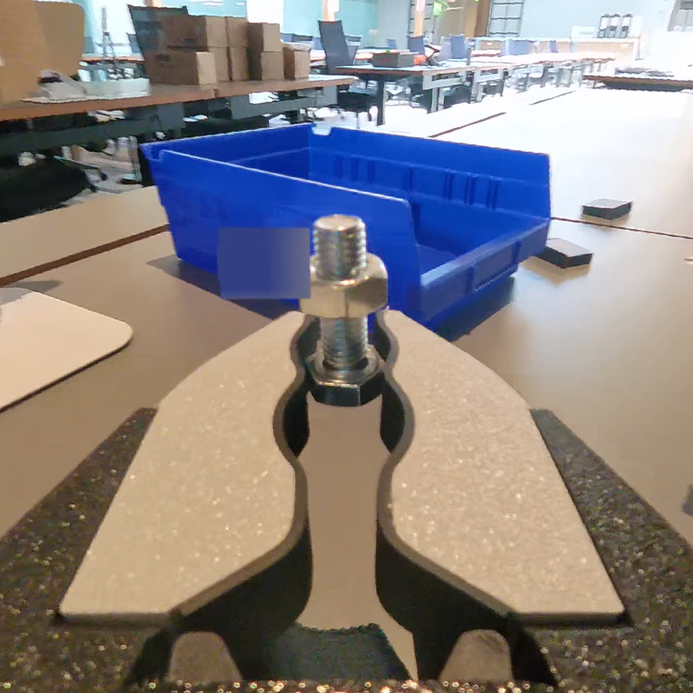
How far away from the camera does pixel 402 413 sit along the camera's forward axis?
9.4cm

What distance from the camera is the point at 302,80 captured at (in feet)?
9.210

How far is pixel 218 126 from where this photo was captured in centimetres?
267.0

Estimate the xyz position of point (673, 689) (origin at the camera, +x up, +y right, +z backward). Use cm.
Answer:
(-3.6, 3.4, -5.4)

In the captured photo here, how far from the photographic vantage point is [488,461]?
0.270ft

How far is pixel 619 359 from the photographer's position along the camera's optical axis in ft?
1.194

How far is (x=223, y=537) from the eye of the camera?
0.229 ft

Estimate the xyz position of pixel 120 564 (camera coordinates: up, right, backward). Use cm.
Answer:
(-2.8, -2.9, -6.7)

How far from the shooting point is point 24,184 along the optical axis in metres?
2.056

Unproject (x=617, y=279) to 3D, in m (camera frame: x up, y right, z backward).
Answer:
(0.058, 0.244, -0.486)

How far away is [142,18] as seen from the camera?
276.7cm

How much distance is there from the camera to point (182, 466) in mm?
81
